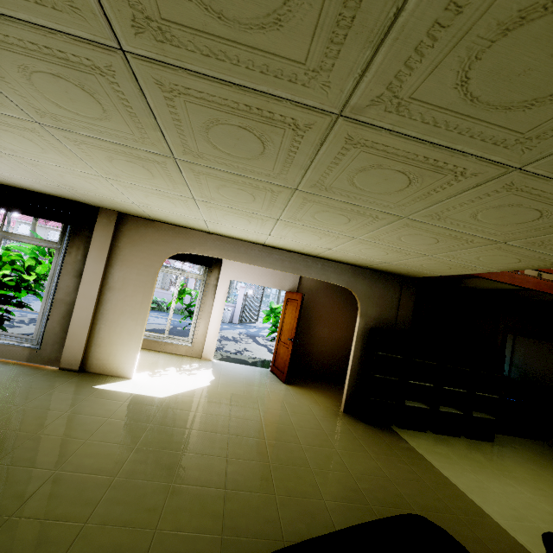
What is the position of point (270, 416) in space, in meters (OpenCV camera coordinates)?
(-0.09, 2.25, 4.43)

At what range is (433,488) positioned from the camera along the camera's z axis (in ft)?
11.0

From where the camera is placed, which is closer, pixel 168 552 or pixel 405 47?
pixel 405 47

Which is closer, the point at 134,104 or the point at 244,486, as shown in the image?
the point at 134,104

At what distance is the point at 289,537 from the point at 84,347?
4.22 m

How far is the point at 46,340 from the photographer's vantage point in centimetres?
463

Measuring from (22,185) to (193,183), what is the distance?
3613mm

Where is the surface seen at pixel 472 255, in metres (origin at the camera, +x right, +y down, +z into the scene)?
(2.24, -0.24, 3.16)

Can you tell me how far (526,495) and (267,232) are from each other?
494cm

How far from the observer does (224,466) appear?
2980mm

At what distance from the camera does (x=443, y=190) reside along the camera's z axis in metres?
1.84

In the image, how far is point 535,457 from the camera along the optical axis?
4980 millimetres

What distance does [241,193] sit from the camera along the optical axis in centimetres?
269

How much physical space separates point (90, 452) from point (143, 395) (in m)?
1.51

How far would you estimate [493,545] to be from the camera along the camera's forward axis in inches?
103

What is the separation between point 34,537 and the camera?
1852 millimetres

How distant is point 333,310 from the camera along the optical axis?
7.52 metres

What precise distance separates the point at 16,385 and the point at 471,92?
554 cm

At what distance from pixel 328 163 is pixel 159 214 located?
3.43m

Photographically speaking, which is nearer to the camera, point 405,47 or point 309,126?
point 405,47

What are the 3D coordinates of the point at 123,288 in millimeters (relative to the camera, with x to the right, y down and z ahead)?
(-2680, 204, 4832)

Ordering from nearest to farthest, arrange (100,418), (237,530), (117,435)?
(237,530)
(117,435)
(100,418)

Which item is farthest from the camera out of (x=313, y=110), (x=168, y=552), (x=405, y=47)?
(x=168, y=552)
